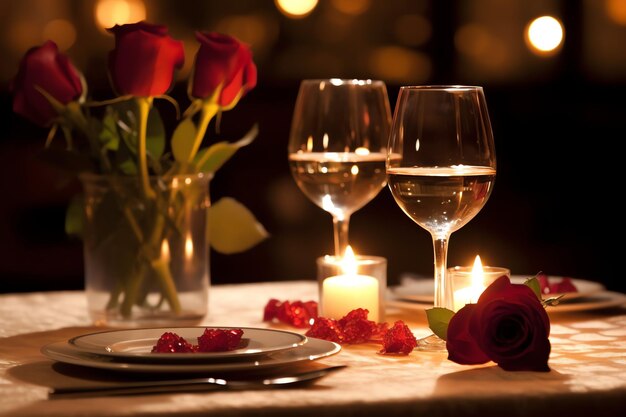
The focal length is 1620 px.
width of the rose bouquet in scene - 19 cm
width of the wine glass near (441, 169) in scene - 9 cm
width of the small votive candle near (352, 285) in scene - 6 cm
